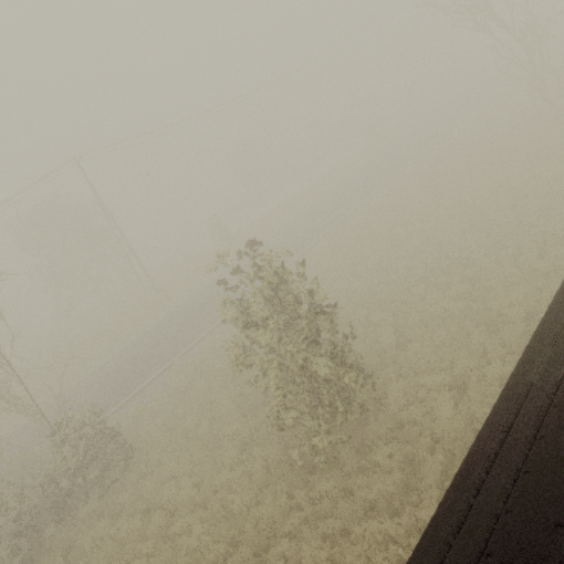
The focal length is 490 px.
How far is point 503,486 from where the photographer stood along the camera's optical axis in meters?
3.80

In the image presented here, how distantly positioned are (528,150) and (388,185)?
31.1 feet

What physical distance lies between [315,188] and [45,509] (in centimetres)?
3382

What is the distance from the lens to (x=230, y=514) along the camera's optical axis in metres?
12.8

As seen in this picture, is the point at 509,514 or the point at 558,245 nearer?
the point at 509,514

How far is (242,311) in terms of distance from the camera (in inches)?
551

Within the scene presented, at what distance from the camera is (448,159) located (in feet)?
106

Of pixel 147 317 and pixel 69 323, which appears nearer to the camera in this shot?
pixel 147 317

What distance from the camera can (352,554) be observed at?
35.4ft

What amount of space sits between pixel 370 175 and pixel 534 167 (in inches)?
629

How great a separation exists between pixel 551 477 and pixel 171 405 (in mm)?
18194

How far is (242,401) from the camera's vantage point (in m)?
17.1

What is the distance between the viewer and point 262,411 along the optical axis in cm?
1672

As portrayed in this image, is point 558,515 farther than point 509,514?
No

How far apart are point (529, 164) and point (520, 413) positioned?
22.1 m

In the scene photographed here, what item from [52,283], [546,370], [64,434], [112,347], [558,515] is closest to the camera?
[558,515]

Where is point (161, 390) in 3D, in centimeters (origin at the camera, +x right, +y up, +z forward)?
(-541, -461, 2224)

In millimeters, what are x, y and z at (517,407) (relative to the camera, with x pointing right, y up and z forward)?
(1939, -996, 4397)

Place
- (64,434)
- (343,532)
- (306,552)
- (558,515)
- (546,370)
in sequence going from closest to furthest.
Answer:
1. (558,515)
2. (546,370)
3. (306,552)
4. (343,532)
5. (64,434)

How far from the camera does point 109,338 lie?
3173 centimetres

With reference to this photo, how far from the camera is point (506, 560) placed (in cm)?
336
